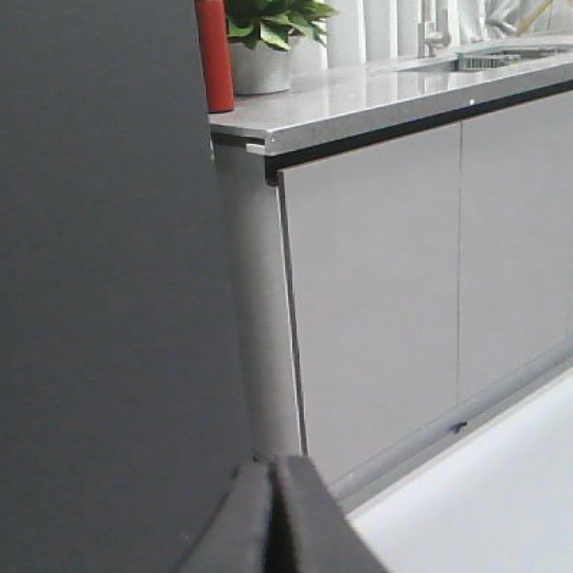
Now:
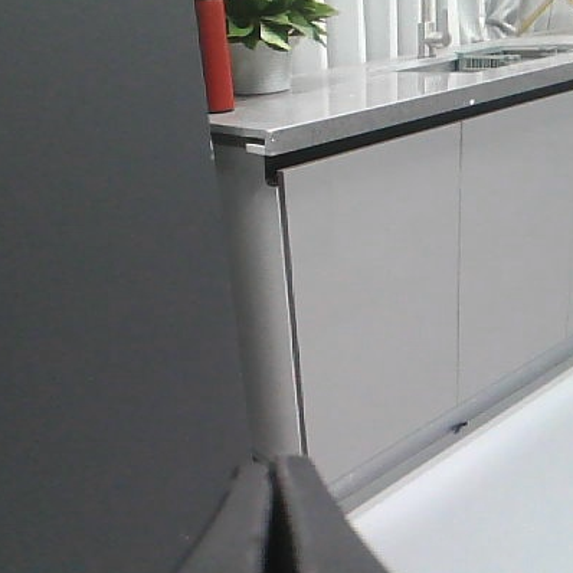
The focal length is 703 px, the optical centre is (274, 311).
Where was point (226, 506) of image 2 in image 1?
on the gripper
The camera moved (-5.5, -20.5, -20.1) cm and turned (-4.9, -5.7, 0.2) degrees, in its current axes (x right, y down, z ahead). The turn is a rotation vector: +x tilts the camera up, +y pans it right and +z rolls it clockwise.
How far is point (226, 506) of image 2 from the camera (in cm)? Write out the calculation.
In image 1: it moves with the camera, so can't triangulate
Depth by eye ≈ 9.7 cm
